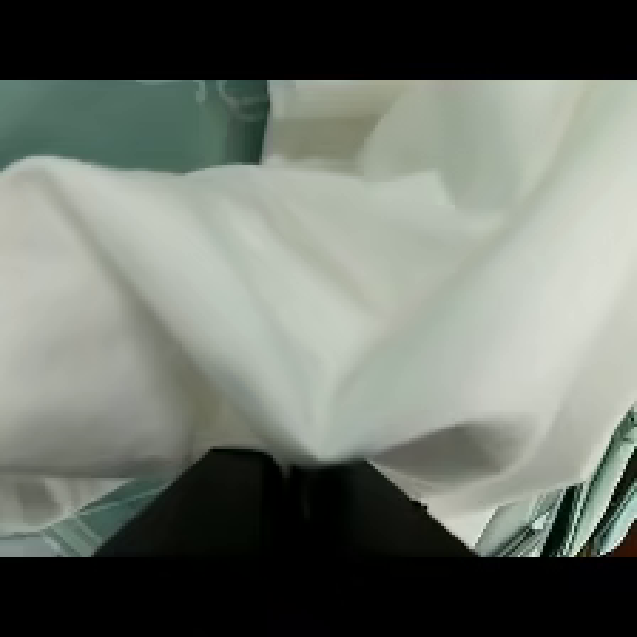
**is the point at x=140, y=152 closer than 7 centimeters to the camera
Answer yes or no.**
No

